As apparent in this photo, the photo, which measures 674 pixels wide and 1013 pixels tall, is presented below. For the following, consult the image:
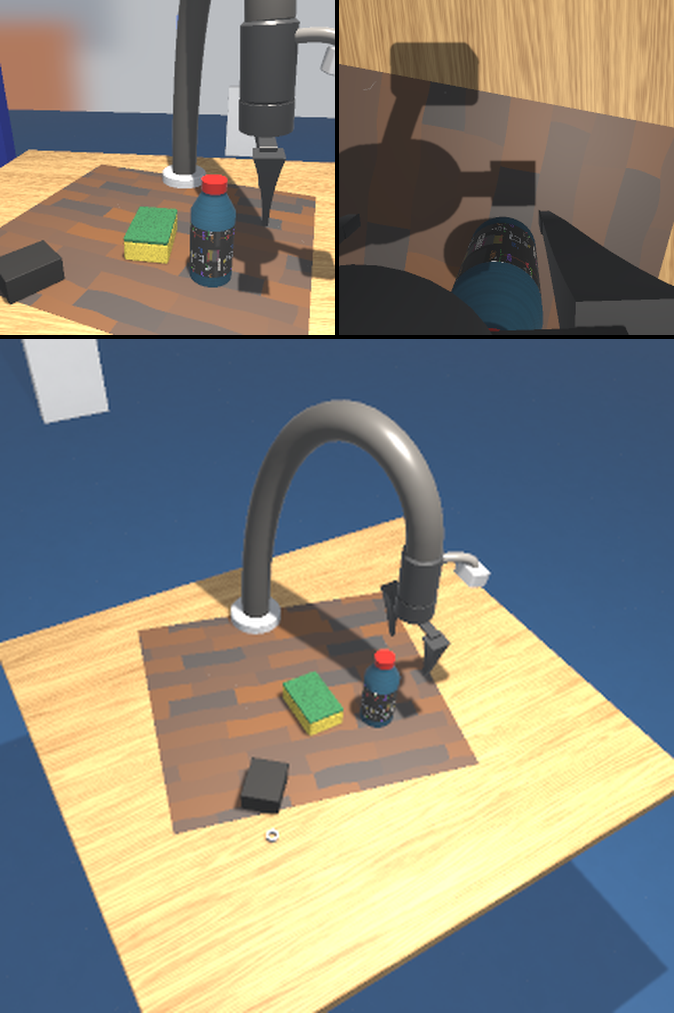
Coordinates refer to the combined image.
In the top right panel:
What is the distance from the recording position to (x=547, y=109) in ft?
0.81

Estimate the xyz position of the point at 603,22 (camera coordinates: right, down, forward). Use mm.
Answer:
(72, -107, 235)

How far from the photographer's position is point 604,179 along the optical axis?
25.4cm

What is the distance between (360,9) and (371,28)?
0.58 inches

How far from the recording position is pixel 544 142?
0.825 ft

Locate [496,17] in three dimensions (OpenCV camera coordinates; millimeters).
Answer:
(-7, -110, 238)

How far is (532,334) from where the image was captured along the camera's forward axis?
73mm

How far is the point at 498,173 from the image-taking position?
0.26m

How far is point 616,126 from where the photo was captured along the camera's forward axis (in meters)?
0.25

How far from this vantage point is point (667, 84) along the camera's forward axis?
24.0 centimetres

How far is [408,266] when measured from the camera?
275mm

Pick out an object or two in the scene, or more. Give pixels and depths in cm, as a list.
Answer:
- bottle (501, 276): 17.1 cm
